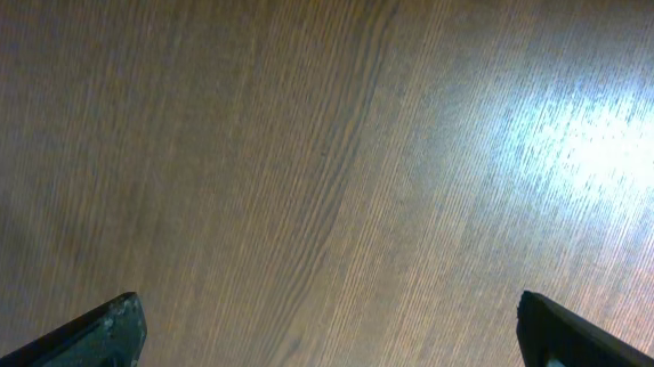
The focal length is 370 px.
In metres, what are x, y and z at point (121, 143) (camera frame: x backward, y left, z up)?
(-0.273, 0.154, 0.030)

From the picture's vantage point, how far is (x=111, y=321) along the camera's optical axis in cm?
8.1

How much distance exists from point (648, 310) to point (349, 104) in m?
0.303

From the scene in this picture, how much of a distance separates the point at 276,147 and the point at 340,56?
0.083m

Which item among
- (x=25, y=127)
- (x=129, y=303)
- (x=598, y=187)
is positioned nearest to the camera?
(x=129, y=303)

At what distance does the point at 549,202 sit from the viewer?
0.295 meters

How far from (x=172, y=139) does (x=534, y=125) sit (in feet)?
0.906

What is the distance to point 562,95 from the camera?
0.931ft

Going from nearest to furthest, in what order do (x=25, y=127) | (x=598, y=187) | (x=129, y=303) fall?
1. (x=129, y=303)
2. (x=25, y=127)
3. (x=598, y=187)

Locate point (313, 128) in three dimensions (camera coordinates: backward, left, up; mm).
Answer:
(-278, 10, 42)

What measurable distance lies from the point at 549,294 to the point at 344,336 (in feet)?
0.565

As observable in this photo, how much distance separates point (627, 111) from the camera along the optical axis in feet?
0.944

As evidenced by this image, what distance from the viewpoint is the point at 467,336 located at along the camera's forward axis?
12.10 inches

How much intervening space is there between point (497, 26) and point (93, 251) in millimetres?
352

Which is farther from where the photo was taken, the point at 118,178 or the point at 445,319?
the point at 445,319

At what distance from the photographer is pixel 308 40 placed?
0.270 meters

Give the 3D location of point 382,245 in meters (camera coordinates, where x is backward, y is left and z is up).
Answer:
(-0.293, -0.044, -0.049)

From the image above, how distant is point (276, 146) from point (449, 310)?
0.192 metres

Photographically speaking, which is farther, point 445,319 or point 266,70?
point 445,319

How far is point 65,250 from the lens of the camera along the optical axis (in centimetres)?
28.2

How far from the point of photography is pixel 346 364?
12.03 inches

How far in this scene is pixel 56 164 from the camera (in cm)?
27.3

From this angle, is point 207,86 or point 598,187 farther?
point 598,187
